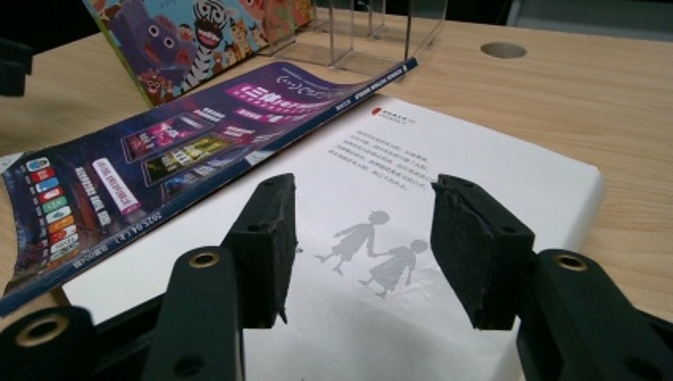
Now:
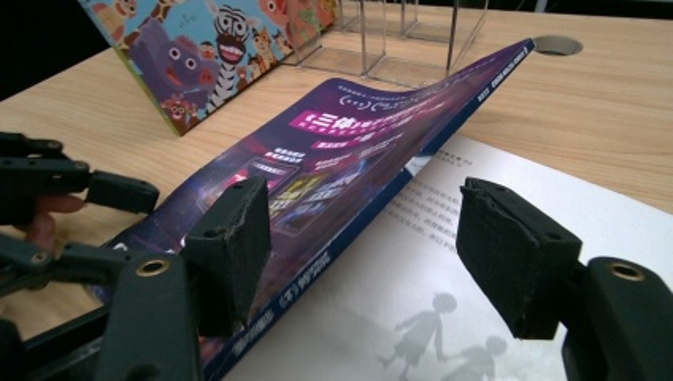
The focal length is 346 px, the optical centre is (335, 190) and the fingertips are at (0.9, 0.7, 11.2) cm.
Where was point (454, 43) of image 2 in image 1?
[410, 45]
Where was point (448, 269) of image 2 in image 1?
[385, 194]
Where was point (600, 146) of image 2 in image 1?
[534, 125]
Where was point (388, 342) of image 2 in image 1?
[327, 245]
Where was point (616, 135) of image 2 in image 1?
[546, 118]
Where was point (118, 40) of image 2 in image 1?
[99, 11]
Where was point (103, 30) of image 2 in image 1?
[86, 0]
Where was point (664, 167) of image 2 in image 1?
[583, 142]
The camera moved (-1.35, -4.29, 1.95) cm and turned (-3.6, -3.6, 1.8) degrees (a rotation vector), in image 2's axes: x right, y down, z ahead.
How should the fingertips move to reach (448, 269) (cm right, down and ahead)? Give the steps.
In image 1: (385, 194)
Lens distortion: small
With the camera's turn undone = (385, 194) rotated by (3.6, 3.6, -1.8) degrees = (407, 170)
Shift in y = 170 − 269 = -99 px
Pixels from centre = 170 − 190 = -20 px
Depth = (focal length × move down − pixels from centre × move ahead) / shift = (346 × (-4.29) − (-20) × 1.95) / (-99) = (-1484.34 − (-39)) / (-99) = -1445.34 / (-99) = 14.6 cm
Right of the camera = (x − centre x) × depth / focal length = (448 − 335) × 14.6 / 346 = 4.8 cm
Down from the camera = (y − centre y) × depth / focal length = (269 − 190) × 14.6 / 346 = 3.3 cm
From the fingertips = (right, down, depth) − fingertips = (4.8, 3.3, 14.6) − (0.9, 0.7, 11.2) = (3.9, 2.6, 3.4) cm
Between the fingers? no
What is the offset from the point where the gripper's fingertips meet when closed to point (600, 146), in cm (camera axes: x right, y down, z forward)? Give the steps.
In image 1: (534, 125)
Lens distortion: small
With the camera's turn undone = (534, 125) rotated by (3.6, 3.6, -1.8) degrees = (565, 92)
Shift in y = 92 − 146 = -54 px
Pixels from centre = 92 − 190 = -98 px
Depth = (focal length × move down − pixels from centre × move ahead) / shift = (346 × (-4.29) − (-98) × 1.95) / (-54) = (-1484.34 − (-191.1)) / (-54) = -1293.24 / (-54) = 23.9 cm
Right of the camera ≈ 18.5 cm
Down from the camera ≈ -3.0 cm
From the fingertips = (right, down, depth) − fingertips = (18.5, -3.0, 23.9) − (0.9, 0.7, 11.2) = (17.6, -3.7, 12.7) cm
Between the fingers? no
